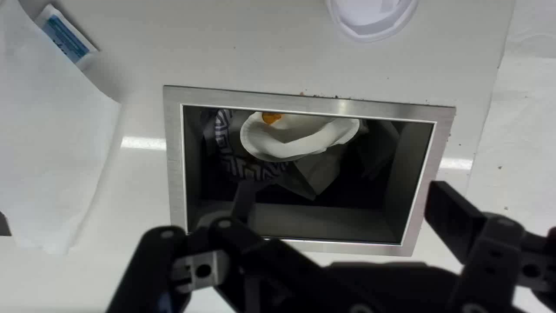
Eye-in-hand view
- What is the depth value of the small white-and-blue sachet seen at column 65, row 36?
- ~11.2 in.
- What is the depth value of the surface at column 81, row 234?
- ~14.7 in.
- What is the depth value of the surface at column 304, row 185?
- ~22.4 in.
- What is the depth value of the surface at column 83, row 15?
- ~11.0 in.
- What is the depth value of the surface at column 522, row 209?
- ~14.3 in.
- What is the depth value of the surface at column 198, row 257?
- ~4.4 in.
